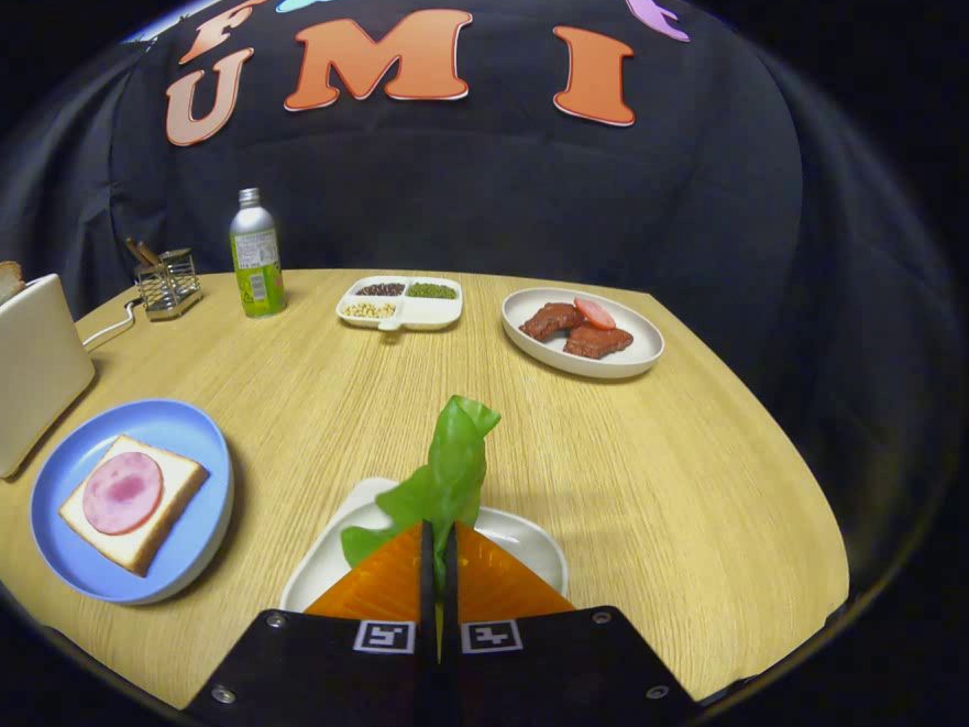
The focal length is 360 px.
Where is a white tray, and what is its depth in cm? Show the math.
Position in the image: (424, 314)
Opposite edges: (338, 303), (462, 303)
Size in pixels = 462 − 338 = 124 px
Physical size ≈ 16.9 cm
Depth = focal length × physical size ÷ size in pixels = 360 × 16.9 ÷ 124 = 49.1 cm
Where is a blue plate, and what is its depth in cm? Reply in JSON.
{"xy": [164, 423], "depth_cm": 24.5}
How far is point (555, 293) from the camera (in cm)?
50.8
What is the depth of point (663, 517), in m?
0.210
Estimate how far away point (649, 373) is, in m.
0.378
